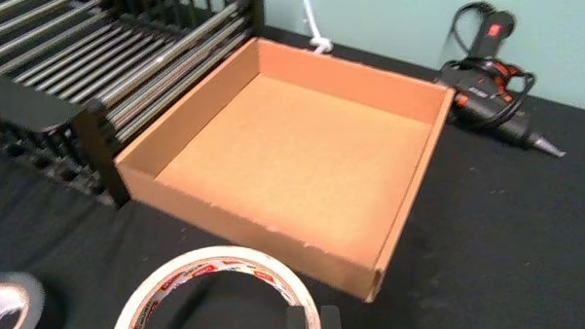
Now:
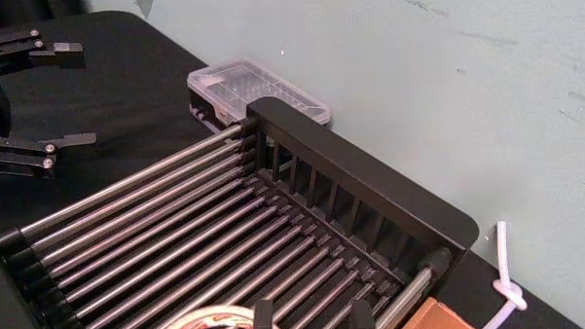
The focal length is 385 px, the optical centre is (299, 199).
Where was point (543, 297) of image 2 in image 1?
[347, 43]
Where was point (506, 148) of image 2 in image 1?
out of view
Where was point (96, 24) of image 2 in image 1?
out of view
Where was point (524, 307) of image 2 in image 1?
[331, 47]
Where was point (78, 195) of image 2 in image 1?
out of view
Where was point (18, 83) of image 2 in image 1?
out of view
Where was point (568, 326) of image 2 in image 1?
[362, 53]
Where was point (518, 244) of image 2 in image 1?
[320, 10]
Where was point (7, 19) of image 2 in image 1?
out of view
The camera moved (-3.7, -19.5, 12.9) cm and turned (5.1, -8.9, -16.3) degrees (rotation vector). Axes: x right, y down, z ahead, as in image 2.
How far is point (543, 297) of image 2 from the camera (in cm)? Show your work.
Match in image 1: (347, 43)
Lens distortion: small
Without the rotation = (347, 43) rotated by (-5.1, 8.9, 16.3) degrees = (444, 104)
Parallax in y = 104 - 297 = -193 px
Pixels from centre = 104 - 199 = -95 px
Depth = (focal length × move down - pixels from centre × move ahead) / parallax = (385 × (-19.5) - (-95) × 12.9) / (-193) = (-7507.5 - (-1225.5)) / (-193) = -6282 / (-193) = 32.5 cm
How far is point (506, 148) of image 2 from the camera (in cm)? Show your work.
Match in image 1: out of view, so can't triangulate
Depth ≈ 29.4 cm
